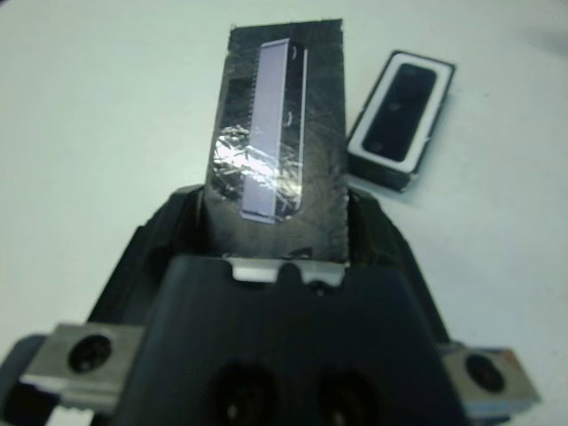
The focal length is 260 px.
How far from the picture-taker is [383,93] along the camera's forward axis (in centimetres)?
21.3

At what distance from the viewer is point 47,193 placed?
22.4cm

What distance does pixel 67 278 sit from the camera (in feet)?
0.637

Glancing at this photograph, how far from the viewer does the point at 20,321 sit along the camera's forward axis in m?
0.185

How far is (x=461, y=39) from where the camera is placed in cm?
25.4

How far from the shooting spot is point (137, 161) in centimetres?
23.0

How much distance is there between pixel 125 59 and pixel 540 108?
40.3cm

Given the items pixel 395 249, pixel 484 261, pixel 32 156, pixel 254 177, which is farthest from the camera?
pixel 32 156

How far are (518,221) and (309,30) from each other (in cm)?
19.2

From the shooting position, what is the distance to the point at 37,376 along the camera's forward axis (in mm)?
45

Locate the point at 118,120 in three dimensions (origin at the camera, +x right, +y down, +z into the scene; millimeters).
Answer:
(-146, -90, 249)

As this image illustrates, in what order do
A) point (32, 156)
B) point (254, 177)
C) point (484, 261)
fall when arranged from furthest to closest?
1. point (32, 156)
2. point (484, 261)
3. point (254, 177)

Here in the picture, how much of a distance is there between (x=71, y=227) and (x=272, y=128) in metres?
0.196

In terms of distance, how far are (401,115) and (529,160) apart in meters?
0.106

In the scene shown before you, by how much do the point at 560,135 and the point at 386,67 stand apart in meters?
0.152

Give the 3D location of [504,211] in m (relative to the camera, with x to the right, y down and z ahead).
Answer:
(0.168, -0.002, 0.186)

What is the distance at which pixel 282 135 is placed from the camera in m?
0.109

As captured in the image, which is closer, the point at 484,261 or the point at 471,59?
the point at 484,261

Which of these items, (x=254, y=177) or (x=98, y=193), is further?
(x=98, y=193)

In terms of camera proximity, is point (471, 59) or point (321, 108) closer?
point (321, 108)

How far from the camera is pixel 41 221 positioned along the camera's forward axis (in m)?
0.215

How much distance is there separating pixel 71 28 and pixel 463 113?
0.448 metres

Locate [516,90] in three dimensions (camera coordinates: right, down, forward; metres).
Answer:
(0.217, -0.109, 0.224)
